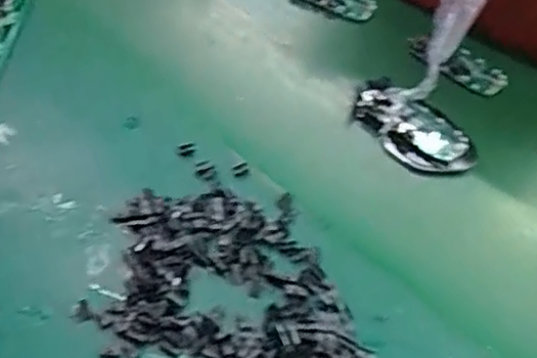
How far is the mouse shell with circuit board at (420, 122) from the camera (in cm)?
60.8
